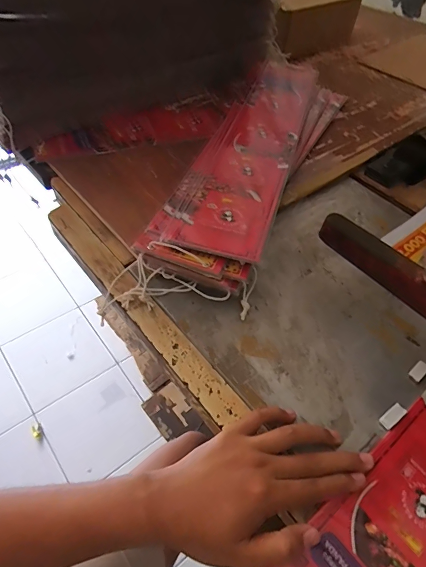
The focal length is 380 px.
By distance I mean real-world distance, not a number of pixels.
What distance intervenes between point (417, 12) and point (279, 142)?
1.46 meters

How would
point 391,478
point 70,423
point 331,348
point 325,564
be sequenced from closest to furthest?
point 325,564 < point 391,478 < point 331,348 < point 70,423

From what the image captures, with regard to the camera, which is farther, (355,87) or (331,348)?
(355,87)

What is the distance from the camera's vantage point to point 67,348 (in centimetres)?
141.0

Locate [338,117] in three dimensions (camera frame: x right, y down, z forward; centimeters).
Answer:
(24.2, -32.0, 73.0)

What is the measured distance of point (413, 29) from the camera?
1.09 metres

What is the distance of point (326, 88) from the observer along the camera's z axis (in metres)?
0.80

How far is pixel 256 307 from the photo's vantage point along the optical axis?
0.44 meters

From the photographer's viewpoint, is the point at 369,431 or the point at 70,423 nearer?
the point at 369,431

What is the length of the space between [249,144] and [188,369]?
373 millimetres

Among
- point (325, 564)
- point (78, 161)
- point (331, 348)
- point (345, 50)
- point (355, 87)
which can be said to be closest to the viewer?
point (325, 564)

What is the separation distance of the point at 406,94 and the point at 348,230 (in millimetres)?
604

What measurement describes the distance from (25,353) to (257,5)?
1282 mm

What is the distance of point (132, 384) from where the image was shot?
1327 millimetres

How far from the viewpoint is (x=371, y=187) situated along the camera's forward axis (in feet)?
2.04

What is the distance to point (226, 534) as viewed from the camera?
0.950ft

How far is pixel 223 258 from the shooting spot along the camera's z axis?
0.43m

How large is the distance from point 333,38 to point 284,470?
3.414 ft

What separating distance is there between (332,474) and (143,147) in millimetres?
524

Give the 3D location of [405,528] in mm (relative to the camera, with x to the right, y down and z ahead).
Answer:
(160, 203, 313)

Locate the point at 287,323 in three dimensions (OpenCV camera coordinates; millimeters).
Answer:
(86, 46, 436)

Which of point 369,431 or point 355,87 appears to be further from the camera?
point 355,87

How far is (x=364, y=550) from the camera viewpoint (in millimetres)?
300
